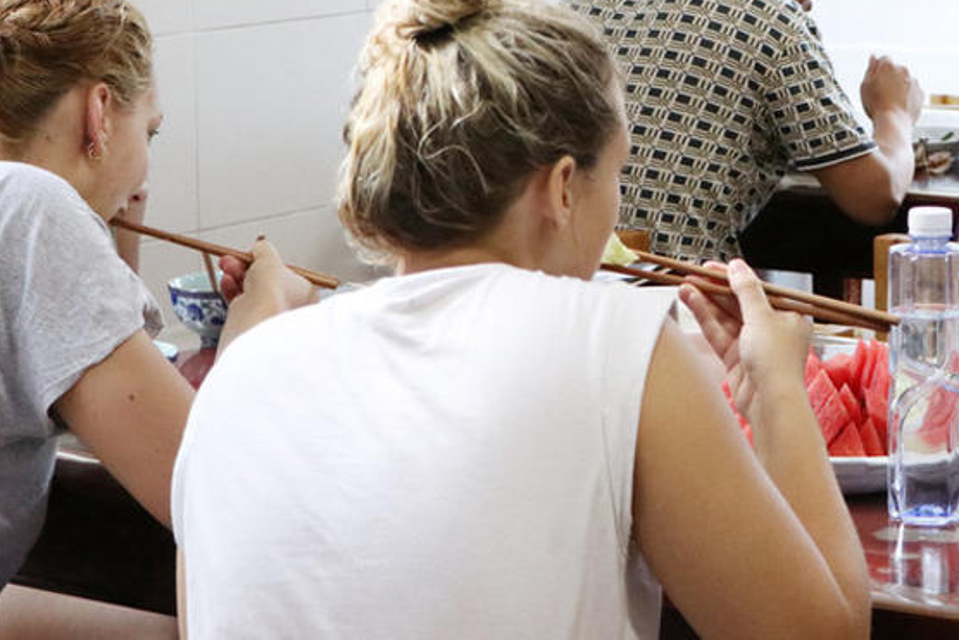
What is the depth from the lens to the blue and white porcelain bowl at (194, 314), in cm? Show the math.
Edge pixels: (174, 278), (215, 348)
Actual span across the line of sight: about 10.1 cm
Apparent span = sqrt((215 - 174)^2 + (348 - 278)^2) = 81 px
Focal length: about 2060 px
Depth = focal length * actual span / apparent span = 2060 * 10.1 / 81 = 256.9 cm
